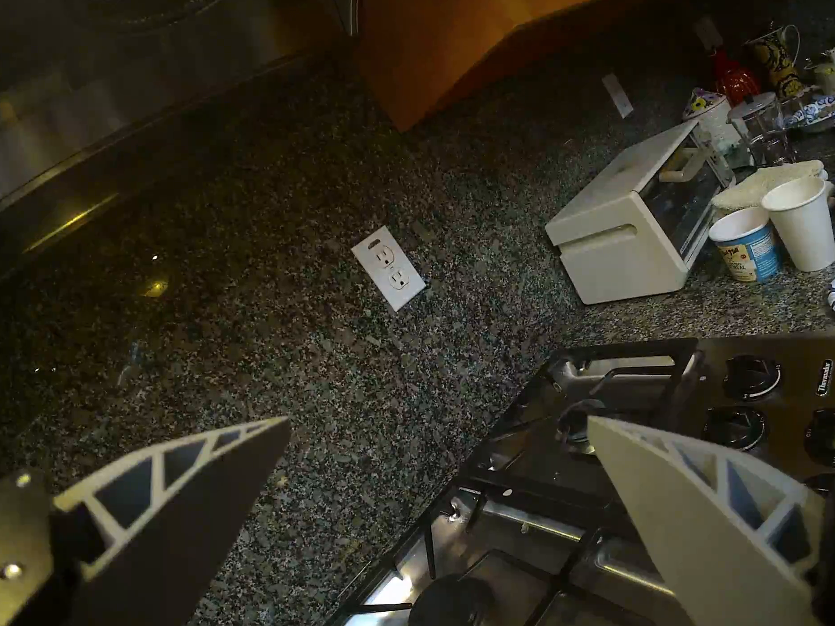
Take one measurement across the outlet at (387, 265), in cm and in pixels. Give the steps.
Real span ≈ 11.1 cm
Edges: (367, 236), (411, 297)
Span in pixels = √((411 − 367)² + (297 − 236)²) = 75 px
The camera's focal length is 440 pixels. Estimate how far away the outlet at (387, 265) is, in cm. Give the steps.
Distance from the camera = focal length × real span / span in pixels = 440 × 11.1 / 75 = 65.1 cm
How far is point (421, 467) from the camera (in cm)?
63.4
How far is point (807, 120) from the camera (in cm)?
84.4
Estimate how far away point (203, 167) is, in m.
0.52
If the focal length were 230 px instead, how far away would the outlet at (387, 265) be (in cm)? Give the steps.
Distance from the camera = focal length × real span / span in pixels = 230 × 11.1 / 75 = 34.0 cm
